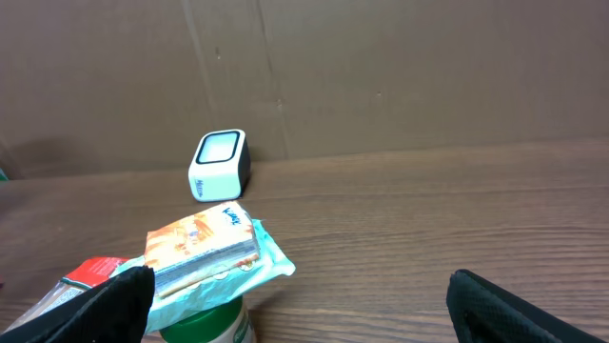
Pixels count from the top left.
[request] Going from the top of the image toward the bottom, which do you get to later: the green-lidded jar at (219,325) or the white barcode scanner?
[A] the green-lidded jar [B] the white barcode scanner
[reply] A
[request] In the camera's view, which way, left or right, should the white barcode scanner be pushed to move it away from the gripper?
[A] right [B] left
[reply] B
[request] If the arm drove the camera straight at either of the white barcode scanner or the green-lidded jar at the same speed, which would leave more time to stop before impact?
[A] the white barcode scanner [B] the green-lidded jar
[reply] A
